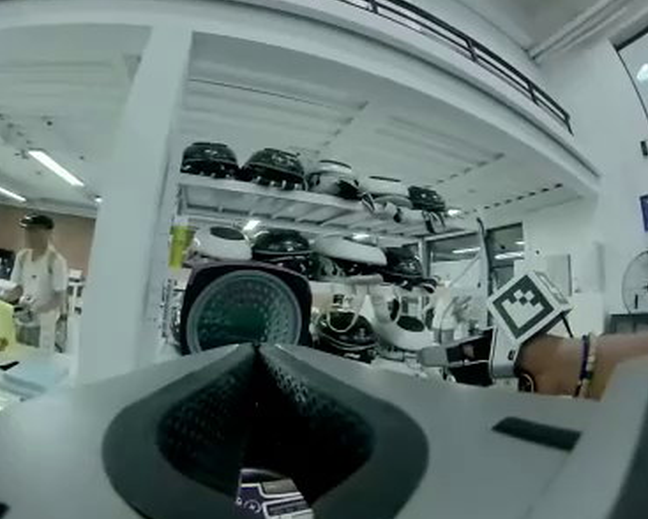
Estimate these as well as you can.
pixel (59, 57) range from camera = 84.2 centimetres
depth reading for pixel (87, 52) = 88.3 centimetres
lens-to-pixel (128, 214) distance = 81.4 centimetres
sensor-to-lid seen at (242, 311) distance = 52.1 centimetres
distance camera to pixel (408, 29) = 144.8 centimetres
pixel (269, 182) or pixel (325, 323) in front = Pixel (269, 182)
